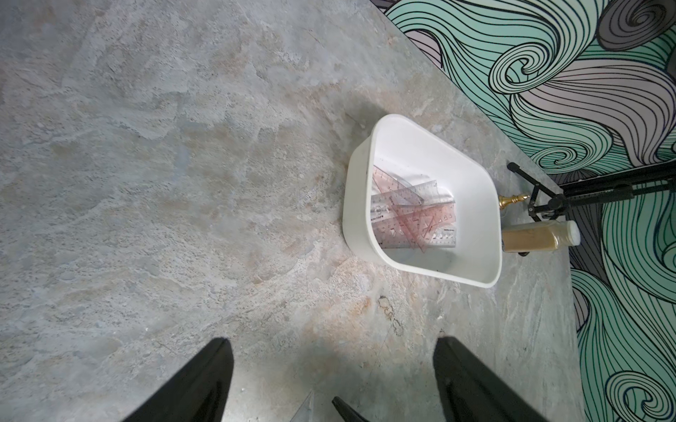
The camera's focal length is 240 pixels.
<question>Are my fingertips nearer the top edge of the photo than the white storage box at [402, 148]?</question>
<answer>No.</answer>
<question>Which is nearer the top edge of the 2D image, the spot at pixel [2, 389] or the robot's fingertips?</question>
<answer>The robot's fingertips are nearer the top of the 2D image than the spot at pixel [2, 389].</answer>
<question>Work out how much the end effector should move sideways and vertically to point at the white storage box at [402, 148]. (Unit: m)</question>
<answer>That's 0.094 metres to the right and 0.018 metres up.</answer>
